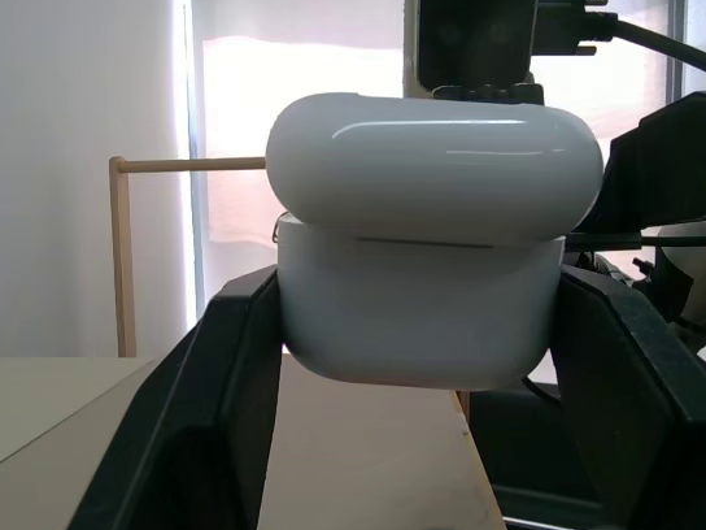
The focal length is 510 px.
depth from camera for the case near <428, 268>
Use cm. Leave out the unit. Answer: 8.6
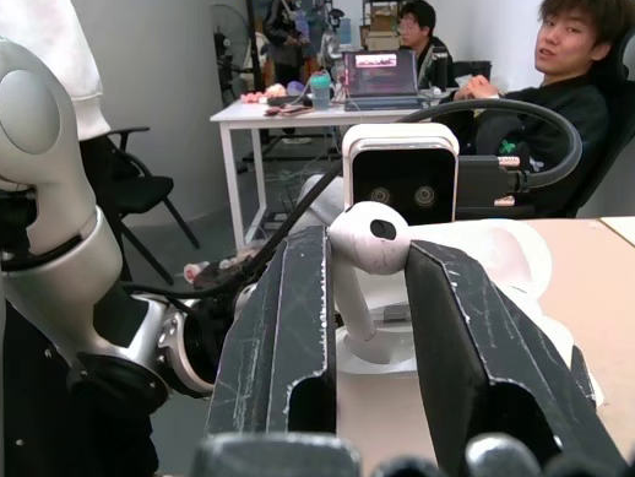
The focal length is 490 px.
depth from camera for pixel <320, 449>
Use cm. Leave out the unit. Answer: 4.8
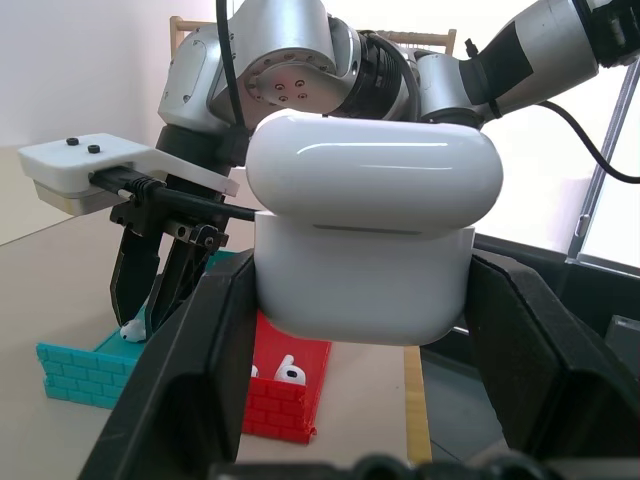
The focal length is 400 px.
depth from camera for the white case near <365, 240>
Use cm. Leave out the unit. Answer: 8.4
